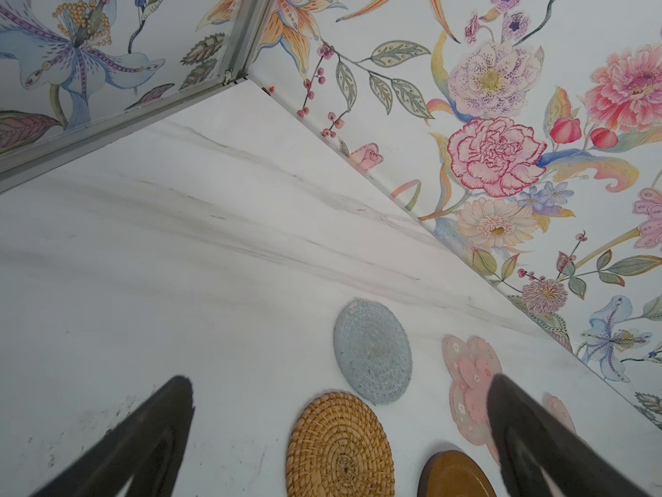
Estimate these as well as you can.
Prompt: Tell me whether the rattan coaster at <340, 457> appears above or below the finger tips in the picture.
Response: In the picture, the rattan coaster at <340, 457> is below the finger tips.

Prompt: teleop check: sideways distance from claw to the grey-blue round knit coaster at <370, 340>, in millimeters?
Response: Just about 37 millimeters right.

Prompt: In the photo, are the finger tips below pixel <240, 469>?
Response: No.

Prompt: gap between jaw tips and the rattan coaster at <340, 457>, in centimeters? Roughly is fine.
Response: About 22 centimeters from the rattan coaster at <340, 457>.

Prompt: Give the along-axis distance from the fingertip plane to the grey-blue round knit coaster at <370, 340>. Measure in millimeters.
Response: 194 millimeters in the pointing direction.

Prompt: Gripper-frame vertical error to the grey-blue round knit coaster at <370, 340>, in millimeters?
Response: It's 183 millimeters down.

